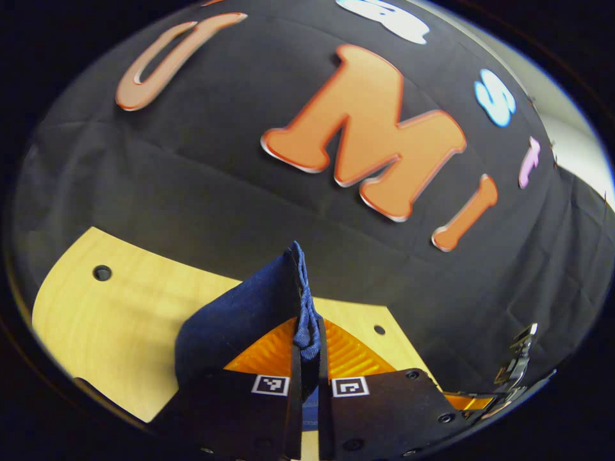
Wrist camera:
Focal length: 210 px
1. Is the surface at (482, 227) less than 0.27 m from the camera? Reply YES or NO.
NO
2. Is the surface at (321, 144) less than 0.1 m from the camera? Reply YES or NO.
NO
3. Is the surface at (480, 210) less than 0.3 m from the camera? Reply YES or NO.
NO
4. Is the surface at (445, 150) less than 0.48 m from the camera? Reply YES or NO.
YES
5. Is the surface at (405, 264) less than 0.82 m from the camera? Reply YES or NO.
YES
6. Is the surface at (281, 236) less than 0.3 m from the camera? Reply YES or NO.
NO
